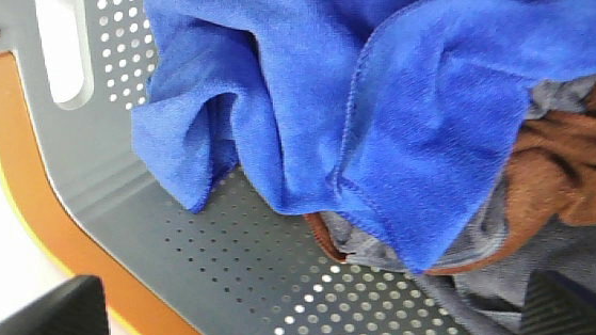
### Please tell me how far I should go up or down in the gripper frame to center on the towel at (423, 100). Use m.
0.011 m up

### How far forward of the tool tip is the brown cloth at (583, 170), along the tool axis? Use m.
Approx. 0.135 m

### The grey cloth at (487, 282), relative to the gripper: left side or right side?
Right

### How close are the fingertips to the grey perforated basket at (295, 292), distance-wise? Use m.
Approx. 0.216 m

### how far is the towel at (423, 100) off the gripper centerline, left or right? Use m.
0.059 m to the right

